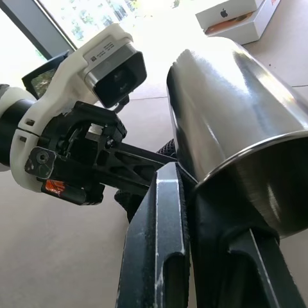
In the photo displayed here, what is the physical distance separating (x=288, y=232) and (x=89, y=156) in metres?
0.114

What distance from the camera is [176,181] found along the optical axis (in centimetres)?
7.4

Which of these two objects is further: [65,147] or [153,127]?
[153,127]

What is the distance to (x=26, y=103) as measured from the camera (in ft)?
0.559

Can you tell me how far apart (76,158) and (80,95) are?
0.041m

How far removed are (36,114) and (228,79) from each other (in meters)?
0.113

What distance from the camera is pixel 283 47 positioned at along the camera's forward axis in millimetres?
277

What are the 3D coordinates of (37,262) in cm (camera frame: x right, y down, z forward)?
(-12.2, 11.4, 26.9)

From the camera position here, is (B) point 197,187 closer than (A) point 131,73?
Yes

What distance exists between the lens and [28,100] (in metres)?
0.174

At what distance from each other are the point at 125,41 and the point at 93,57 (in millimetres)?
22

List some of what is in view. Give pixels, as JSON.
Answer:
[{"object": "cup", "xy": [247, 122]}]

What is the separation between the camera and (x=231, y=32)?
12.72 inches

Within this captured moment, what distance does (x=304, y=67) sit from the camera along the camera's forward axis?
23.6 centimetres

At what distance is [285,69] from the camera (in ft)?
0.820

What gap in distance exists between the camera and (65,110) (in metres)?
0.159

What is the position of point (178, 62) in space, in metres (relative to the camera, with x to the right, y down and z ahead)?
(0.012, -0.045, 0.126)
